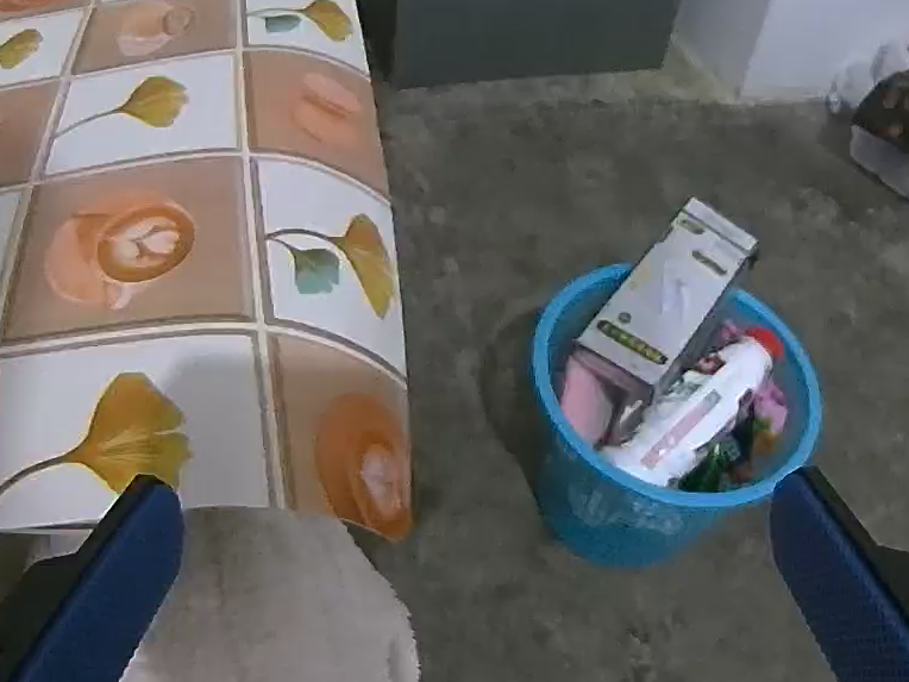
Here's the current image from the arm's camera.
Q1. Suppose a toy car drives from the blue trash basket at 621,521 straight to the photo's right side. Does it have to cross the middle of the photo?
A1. no

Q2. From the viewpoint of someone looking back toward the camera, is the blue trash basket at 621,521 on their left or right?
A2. left

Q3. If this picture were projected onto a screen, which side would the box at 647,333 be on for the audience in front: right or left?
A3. right

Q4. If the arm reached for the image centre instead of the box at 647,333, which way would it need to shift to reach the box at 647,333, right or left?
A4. right

